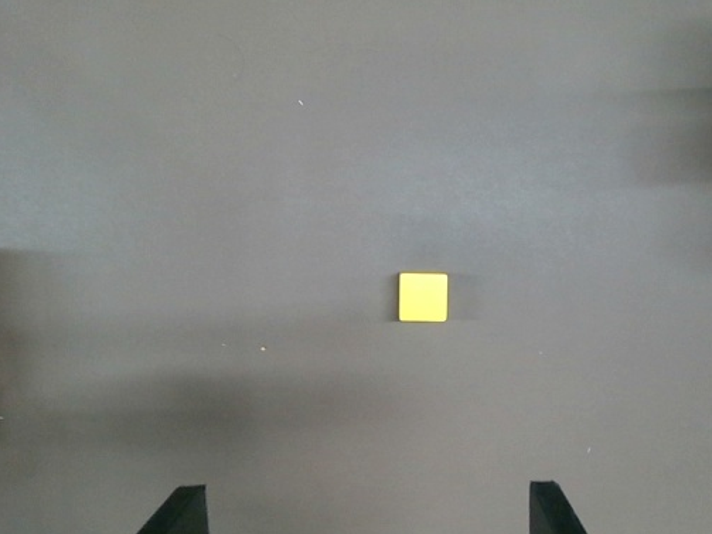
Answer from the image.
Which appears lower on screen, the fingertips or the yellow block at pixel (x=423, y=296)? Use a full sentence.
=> The fingertips are lower in the shot.
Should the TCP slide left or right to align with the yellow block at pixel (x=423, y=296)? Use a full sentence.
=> To bring the tool in line with the yellow block at pixel (x=423, y=296), nudge it right.
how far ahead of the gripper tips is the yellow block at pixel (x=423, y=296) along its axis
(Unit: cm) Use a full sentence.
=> Only counting the approach direction, the yellow block at pixel (x=423, y=296) is forward of the fingertip plane by 40.4 centimetres.
